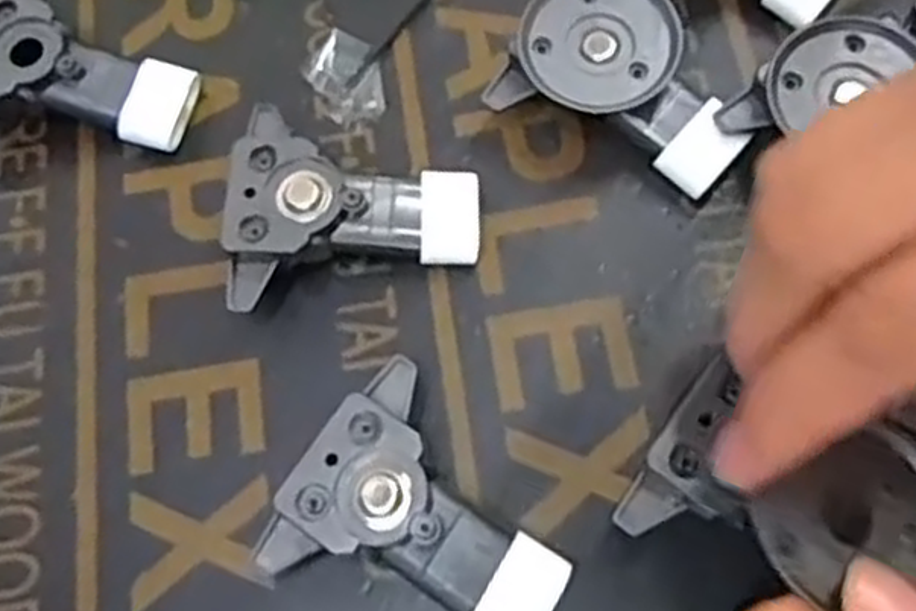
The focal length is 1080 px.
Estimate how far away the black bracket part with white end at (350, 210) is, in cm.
29.2
